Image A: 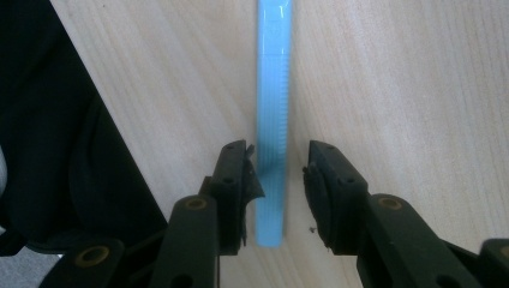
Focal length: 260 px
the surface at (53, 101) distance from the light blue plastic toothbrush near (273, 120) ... 15.3cm
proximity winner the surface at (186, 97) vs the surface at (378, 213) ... The surface at (378, 213)
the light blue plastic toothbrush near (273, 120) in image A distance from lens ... 11.2cm
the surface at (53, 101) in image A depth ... 17.0cm
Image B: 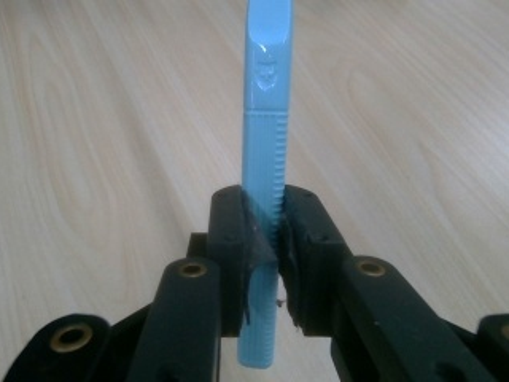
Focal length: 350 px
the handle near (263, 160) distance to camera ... 8.1cm
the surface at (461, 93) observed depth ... 24.7cm
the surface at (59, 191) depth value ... 18.4cm
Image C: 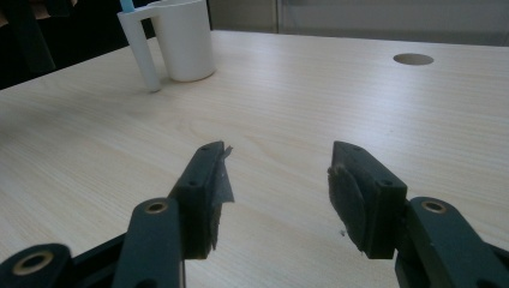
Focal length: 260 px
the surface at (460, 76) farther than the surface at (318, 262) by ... 16.1cm
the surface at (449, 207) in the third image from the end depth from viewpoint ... 12.2cm
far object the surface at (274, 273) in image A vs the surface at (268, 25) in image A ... The surface at (274, 273) in image A
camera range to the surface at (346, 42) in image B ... 26.0cm
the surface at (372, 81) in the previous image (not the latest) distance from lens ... 24.4cm
